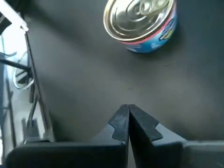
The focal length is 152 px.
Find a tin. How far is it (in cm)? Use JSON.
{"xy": [143, 21], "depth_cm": 17.3}
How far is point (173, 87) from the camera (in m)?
0.181
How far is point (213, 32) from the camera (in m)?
0.173
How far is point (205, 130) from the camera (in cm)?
15.4
